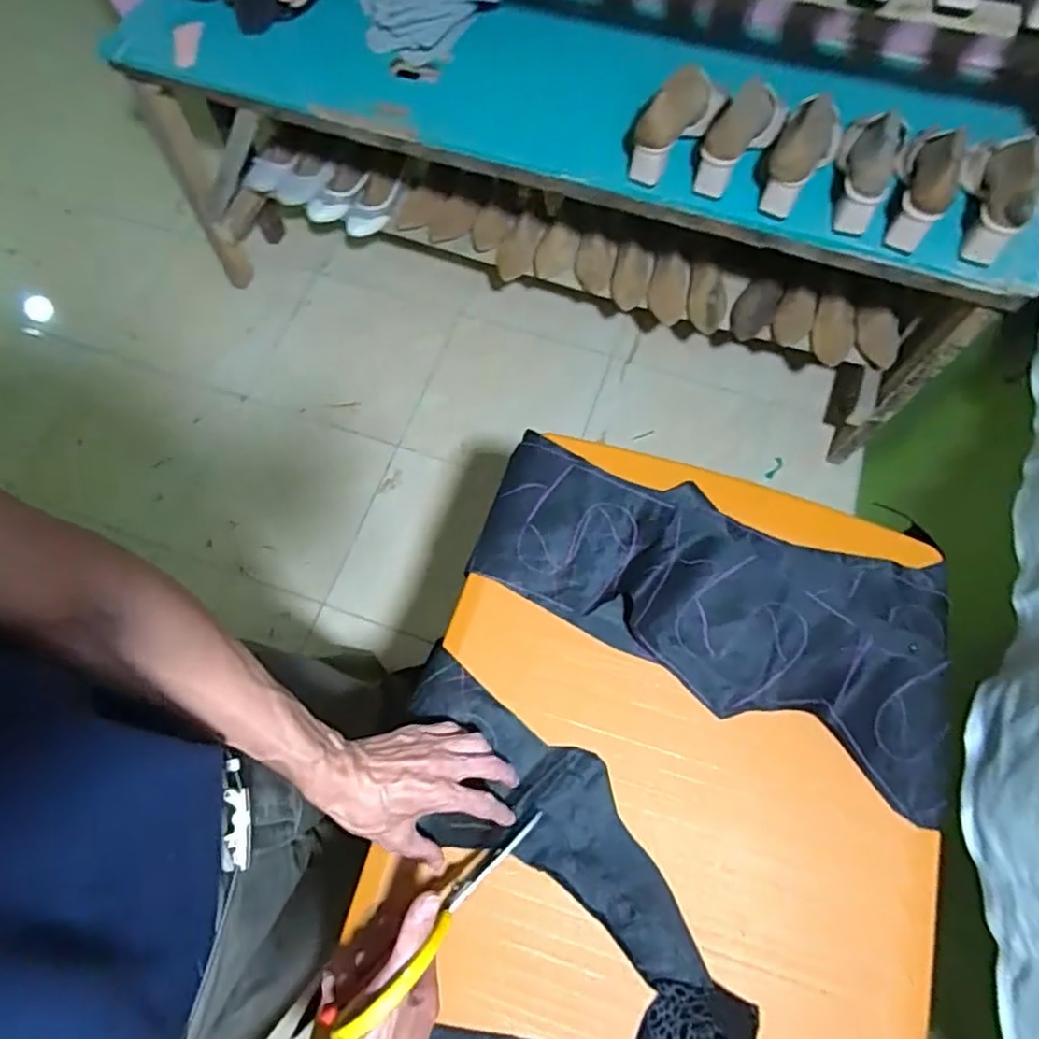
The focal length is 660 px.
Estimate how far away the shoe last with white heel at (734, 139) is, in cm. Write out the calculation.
Edge pixels: (777, 97), (693, 189)
Actual size: about 18.9 cm
Size in the image = sqrt((777 - 693)^2 + (189 - 97)^2) = 125 px
Distance from the camera = focal length * actual size / size in the image = 660 * 18.9 / 125 = 99.8 cm
